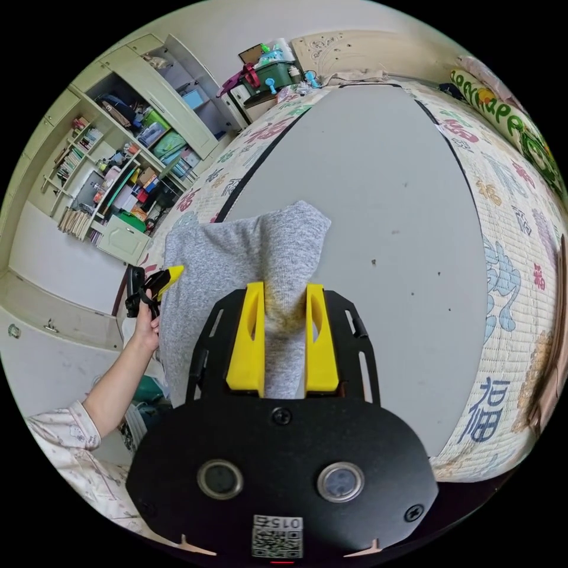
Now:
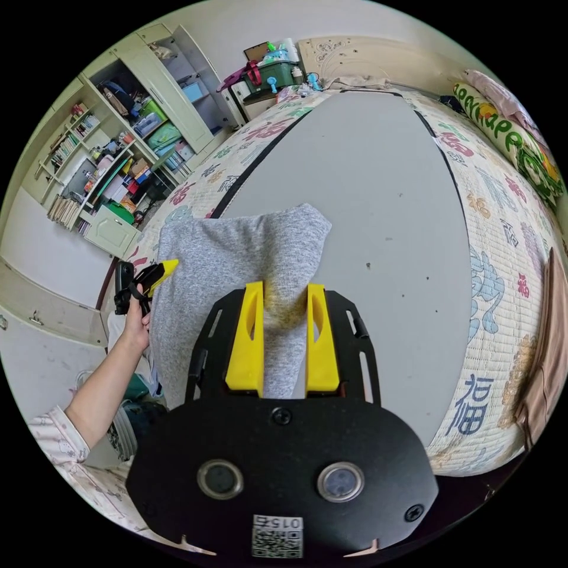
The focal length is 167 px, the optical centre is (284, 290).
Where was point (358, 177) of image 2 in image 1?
[359, 170]
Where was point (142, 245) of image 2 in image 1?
[151, 252]
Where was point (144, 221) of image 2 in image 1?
[155, 228]
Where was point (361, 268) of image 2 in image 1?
[366, 265]
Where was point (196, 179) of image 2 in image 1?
[200, 185]
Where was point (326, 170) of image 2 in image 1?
[327, 165]
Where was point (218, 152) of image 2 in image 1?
[221, 157]
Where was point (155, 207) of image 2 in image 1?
[165, 214]
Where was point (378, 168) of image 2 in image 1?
[381, 159]
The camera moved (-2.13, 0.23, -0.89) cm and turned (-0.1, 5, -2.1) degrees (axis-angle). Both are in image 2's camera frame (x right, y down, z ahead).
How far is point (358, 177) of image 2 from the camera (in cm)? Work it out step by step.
In image 1: (359, 170)
Lens distortion: too large to triangulate
Depth ≈ 32.0 cm
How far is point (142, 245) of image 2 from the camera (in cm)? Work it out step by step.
In image 1: (151, 252)
Lens distortion: too large to triangulate
Depth ≈ 59.9 cm
